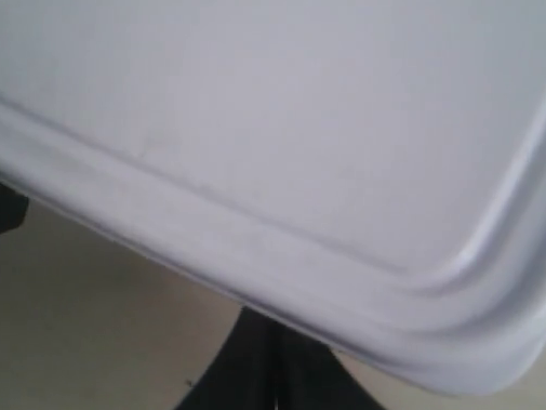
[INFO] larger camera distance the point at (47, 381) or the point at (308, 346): the point at (47, 381)
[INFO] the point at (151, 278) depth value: 179 mm
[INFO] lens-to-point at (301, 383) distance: 84 mm
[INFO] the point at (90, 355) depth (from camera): 179 mm
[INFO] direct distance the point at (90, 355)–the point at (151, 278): 32 mm
